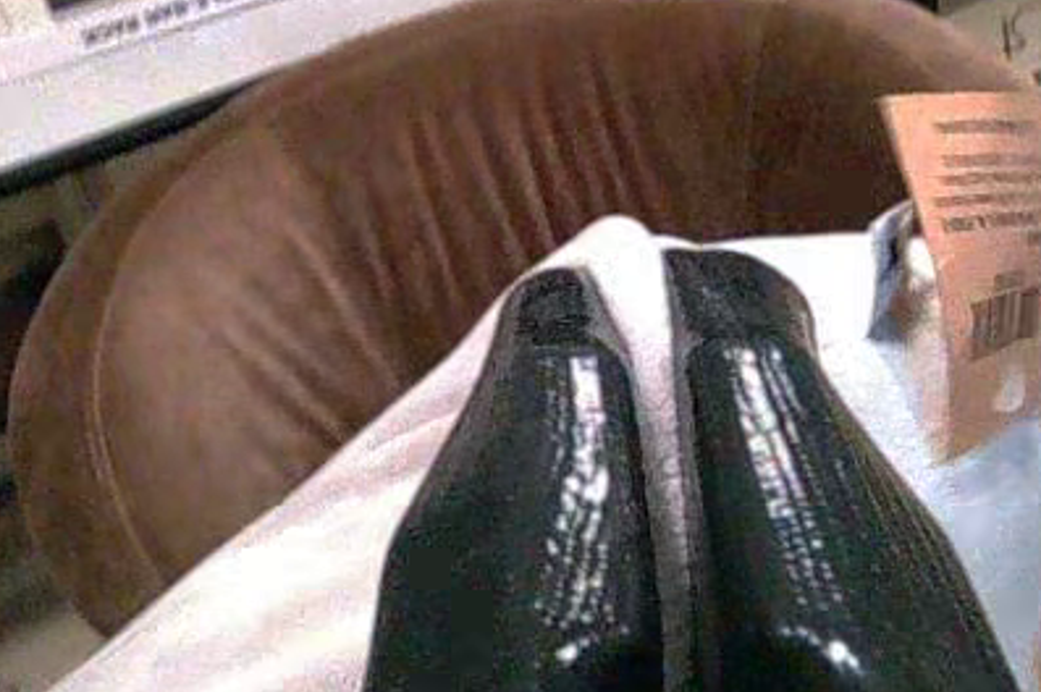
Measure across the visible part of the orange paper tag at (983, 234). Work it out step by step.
Real size ≈ 3.6 cm
Endpoints: (962, 92), (1011, 421)
Apparent size = √((1011 − 962)² + (421 − 92)²) = 333 px
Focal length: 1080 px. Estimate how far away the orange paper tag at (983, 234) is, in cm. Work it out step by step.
Distance = focal length × real size ÷ apparent size = 1080 × 3.6 ÷ 333 = 11.7 cm
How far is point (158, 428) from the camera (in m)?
0.810
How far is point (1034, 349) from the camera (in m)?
0.119
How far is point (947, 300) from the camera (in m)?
0.111
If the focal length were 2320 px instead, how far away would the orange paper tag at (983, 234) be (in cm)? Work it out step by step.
Distance = focal length × real size ÷ apparent size = 2320 × 3.6 ÷ 333 = 25.1 cm
